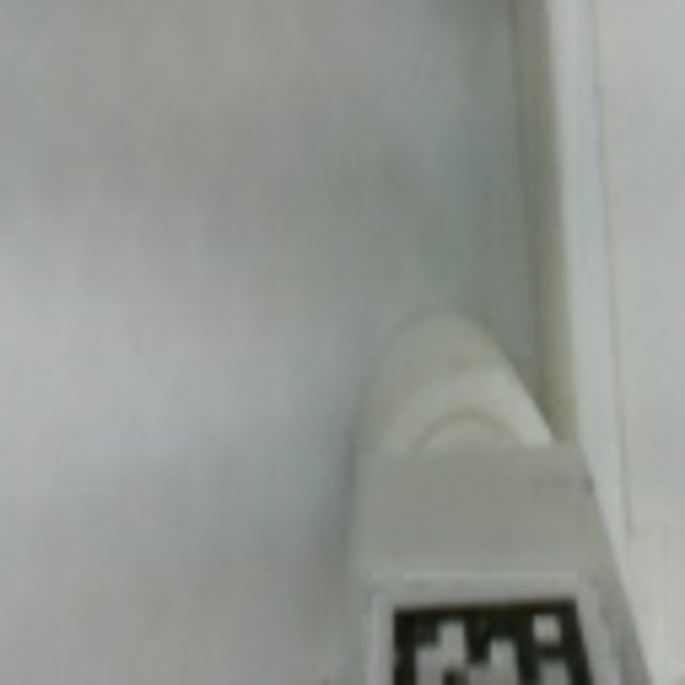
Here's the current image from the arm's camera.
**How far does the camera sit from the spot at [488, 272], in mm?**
The camera is 153 millimetres from the spot at [488, 272].

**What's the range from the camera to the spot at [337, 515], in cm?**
Looks like 15.8 centimetres.

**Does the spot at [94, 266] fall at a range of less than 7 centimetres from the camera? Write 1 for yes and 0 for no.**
0

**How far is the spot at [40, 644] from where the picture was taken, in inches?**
It's about 6.3 inches away.

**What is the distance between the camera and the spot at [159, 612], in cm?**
16.0 centimetres.

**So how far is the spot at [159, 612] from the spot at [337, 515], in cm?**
The distance is about 3.3 centimetres.

